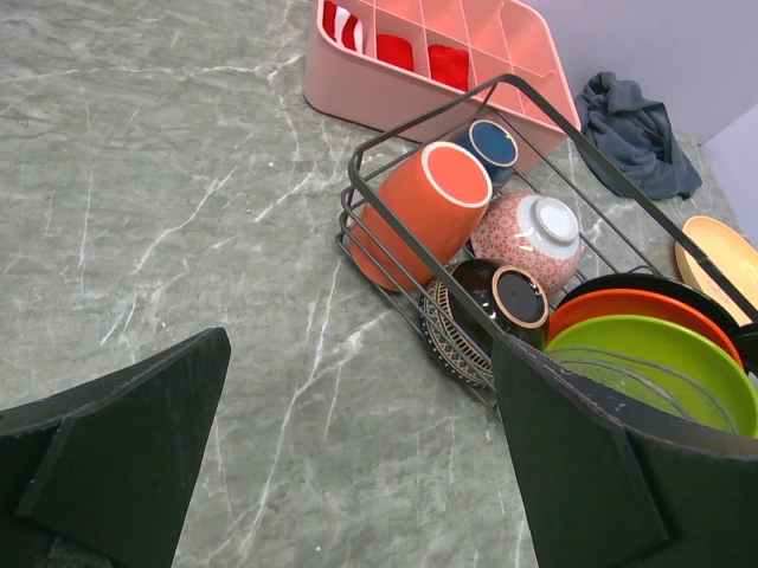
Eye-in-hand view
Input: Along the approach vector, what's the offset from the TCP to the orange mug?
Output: roughly 6.3 inches
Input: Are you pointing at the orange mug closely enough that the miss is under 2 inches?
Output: no
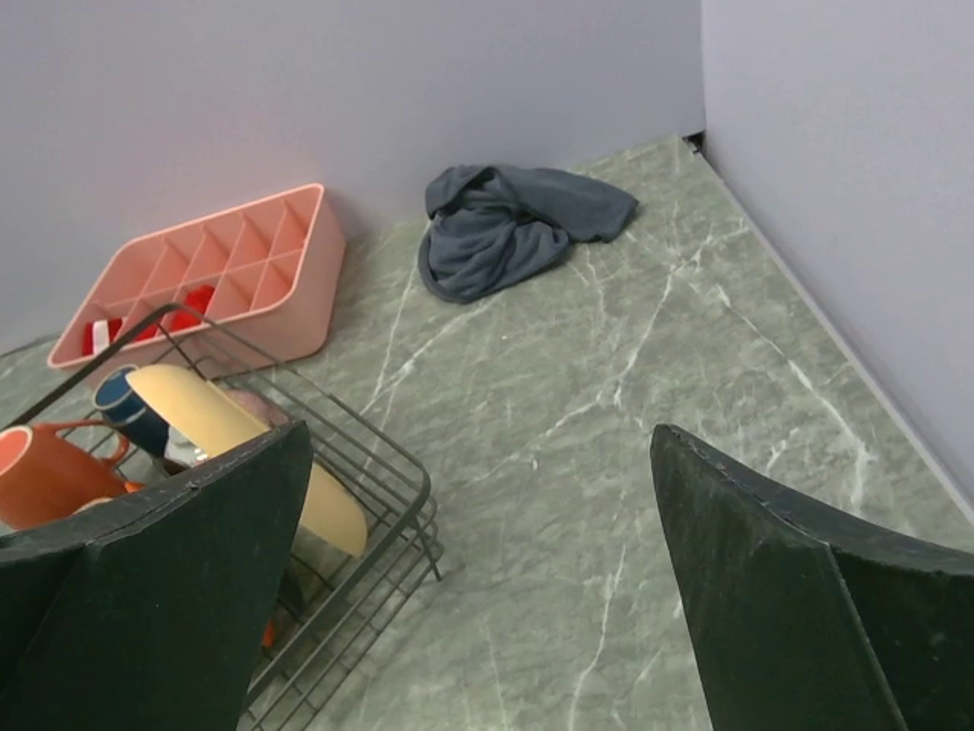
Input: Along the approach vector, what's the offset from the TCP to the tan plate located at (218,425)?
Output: roughly 4.2 inches
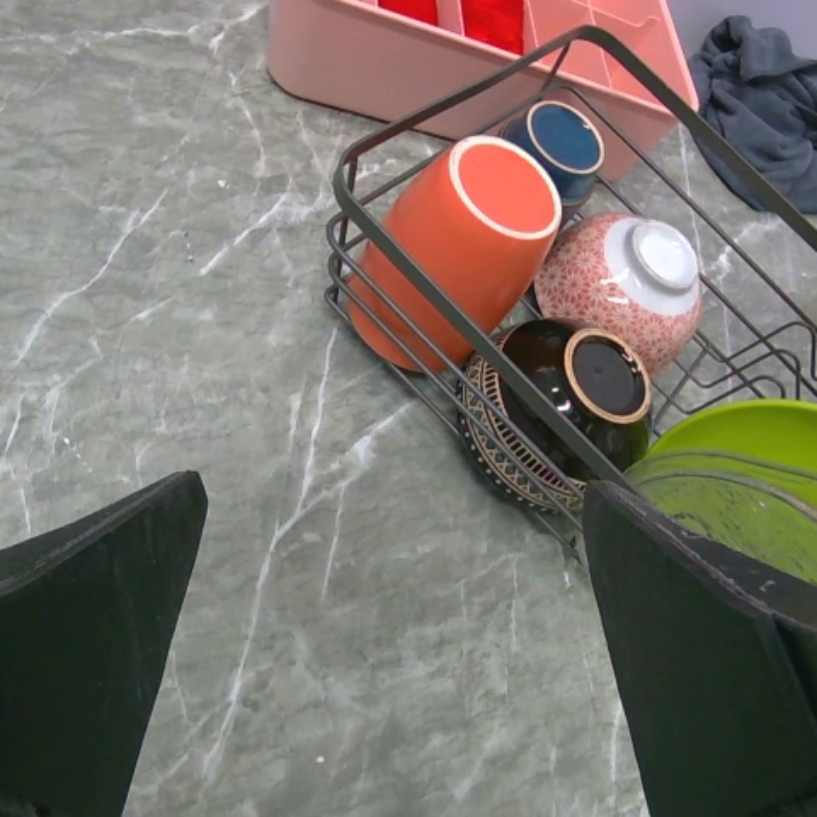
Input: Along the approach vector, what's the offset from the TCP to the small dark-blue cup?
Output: roughly 10.6 inches
